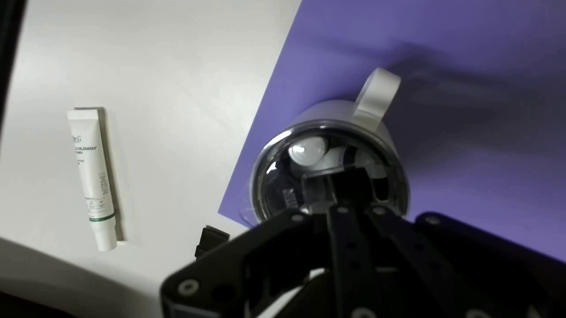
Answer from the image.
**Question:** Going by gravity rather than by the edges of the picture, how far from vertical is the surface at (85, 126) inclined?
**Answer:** 71°.

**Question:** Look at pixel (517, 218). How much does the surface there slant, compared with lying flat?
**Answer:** 0°.

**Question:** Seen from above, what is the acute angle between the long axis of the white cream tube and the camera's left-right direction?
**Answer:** 85°.

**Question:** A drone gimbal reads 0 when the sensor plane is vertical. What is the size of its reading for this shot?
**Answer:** 69°.

